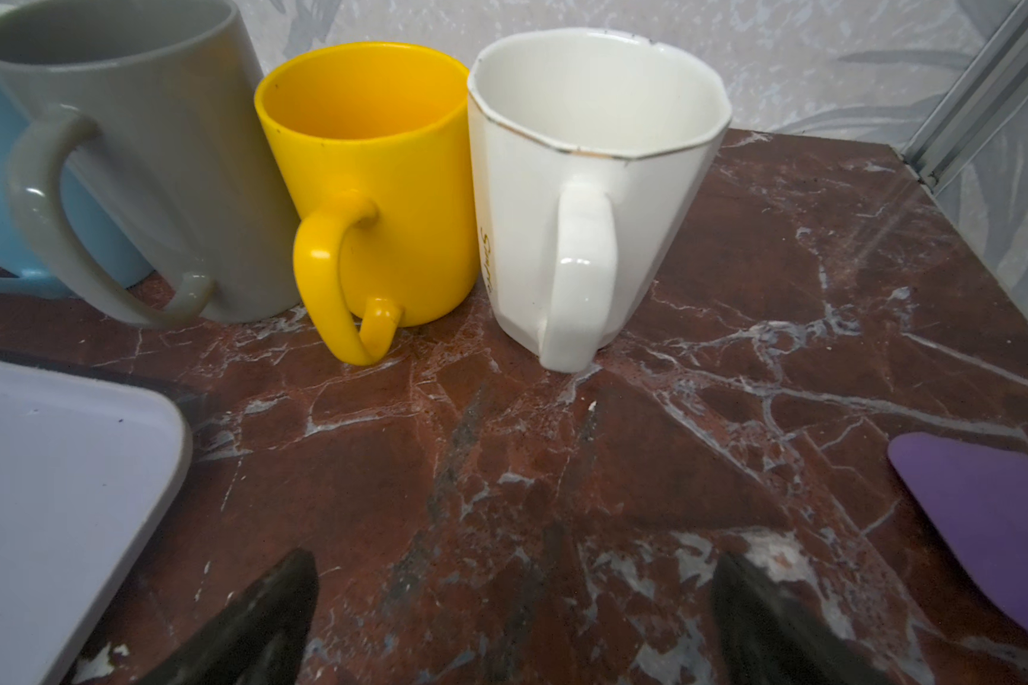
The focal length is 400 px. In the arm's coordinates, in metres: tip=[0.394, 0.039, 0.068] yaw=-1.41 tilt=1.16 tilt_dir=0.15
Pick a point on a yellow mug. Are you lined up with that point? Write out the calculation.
Yellow mug: at (372, 185)
Spot straight below the gripper: (499, 609)
Error right in the image ≈ -0.046 m
Error up in the image ≈ 0.106 m
Image right, in the arm's axes = (cos(yaw), sin(yaw)) = (cos(-1.41), sin(-1.41)) = (0.160, -0.987)
Image up, in the arm's axes = (-sin(yaw), cos(yaw)) = (0.987, 0.160)
Move = error right × image right + error up × image up = -0.046 × (0.160, -0.987) + 0.106 × (0.987, 0.160) = (0.097, 0.062) m
New position = tip + move = (0.394, 0.039) + (0.097, 0.062) = (0.491, 0.101) m
Distance to move = √(0.097² + 0.062²) = 0.115 m
Lined up (within 0.02 m)? 0.115 ≥ 0.02, so no
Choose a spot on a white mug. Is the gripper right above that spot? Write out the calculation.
White mug: at (588, 185)
Spot straight below the gripper: (499, 609)
Error right in the image ≈ 0.023 m
Error up in the image ≈ 0.079 m
Image right, in the arm's axes = (cos(yaw), sin(yaw)) = (cos(-1.41), sin(-1.41)) = (0.160, -0.987)
Image up, in the arm's axes = (-sin(yaw), cos(yaw)) = (0.987, 0.160)
Move = error right × image right + error up × image up = 0.023 × (0.160, -0.987) + 0.079 × (0.987, 0.160) = (0.082, -0.010) m
New position = tip + move = (0.394, 0.039) + (0.082, -0.010) = (0.476, 0.029) m
Distance to move = √(0.082² + (-0.010)²) = 0.083 m
Lined up (within 0.02 m)? 0.083 ≥ 0.02, so no
